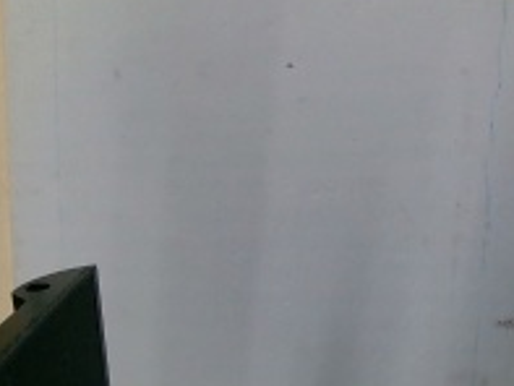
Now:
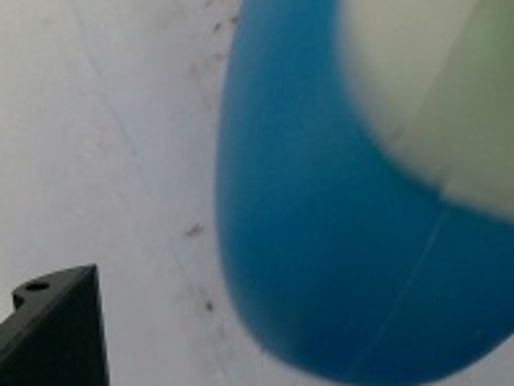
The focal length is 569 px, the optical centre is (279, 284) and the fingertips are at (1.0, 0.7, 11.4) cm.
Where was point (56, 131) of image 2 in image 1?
[420, 174]
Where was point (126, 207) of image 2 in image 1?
[452, 272]
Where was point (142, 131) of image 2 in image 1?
[505, 210]
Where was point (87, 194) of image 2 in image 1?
[420, 244]
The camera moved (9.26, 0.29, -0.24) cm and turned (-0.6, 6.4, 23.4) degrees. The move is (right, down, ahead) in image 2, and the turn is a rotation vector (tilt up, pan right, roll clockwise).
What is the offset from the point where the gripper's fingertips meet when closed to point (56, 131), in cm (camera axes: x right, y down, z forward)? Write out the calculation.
In image 1: (420, 174)
Lens distortion: small
Corrected for the turn = (420, 174) rotated by (0.6, -6.4, -23.4) degrees = (301, 136)
Disparity in x = 301 - 56 = 245 px
Pixels from centre = 301 - 279 = 22 px
Depth = (focal length × move right - pixels from centre × move ahead) / disparity = (569 × 9.26 - 22 × (-0.24)) / 245 = (5268.94 - (-5.28)) / 245 = 5274.22 / 245 = 21.5 cm
Right of the camera = (x - centre x) × depth / focal length = (56 - 279) × 21.5 / 569 = -8.4 cm
Down from the camera = (y - centre y) × depth / focal length = (131 - 284) × 21.5 / 569 = -5.8 cm
From the fingertips = (right, down, depth) - fingertips = (-8.4, -5.8, 21.5) - (1.0, 0.7, 11.4) = (-9.4, -6.5, 10.1) cm
Between the fingers? no
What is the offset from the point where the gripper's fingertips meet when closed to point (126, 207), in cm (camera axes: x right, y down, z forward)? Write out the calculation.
In image 1: (452, 272)
Lens distortion: small
Corrected for the turn = (452, 272) rotated by (0.6, -6.4, -23.4) degrees = (367, 213)
Disparity in x = 367 - 126 = 241 px
Pixels from centre = 367 - 279 = 88 px
Depth = (focal length × move right - pixels from centre × move ahead) / disparity = (569 × 9.26 - 88 × (-0.24)) / 241 = (5268.94 - (-21.12)) / 241 = 5290.06 / 241 = 22.0 cm
Right of the camera = (x - centre x) × depth / focal length = (126 - 279) × 22.0 / 569 = -5.9 cm
Down from the camera = (y - centre y) × depth / focal length = (207 - 284) × 22.0 / 569 = -3.0 cm
From the fingertips = (right, down, depth) - fingertips = (-5.9, -3.0, 22.0) - (1.0, 0.7, 11.4) = (-6.9, -3.7, 10.6) cm
Between the fingers? no
